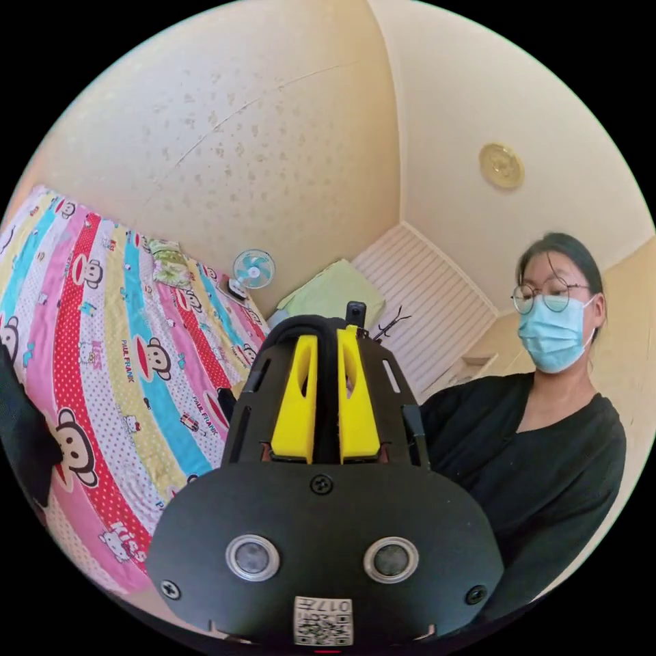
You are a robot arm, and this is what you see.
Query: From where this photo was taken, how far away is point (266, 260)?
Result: Close to 1.44 meters.
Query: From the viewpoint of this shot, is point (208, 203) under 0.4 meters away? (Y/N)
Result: N.
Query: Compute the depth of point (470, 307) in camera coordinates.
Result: It's 2.43 meters away.
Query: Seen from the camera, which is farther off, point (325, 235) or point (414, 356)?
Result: That's point (414, 356).
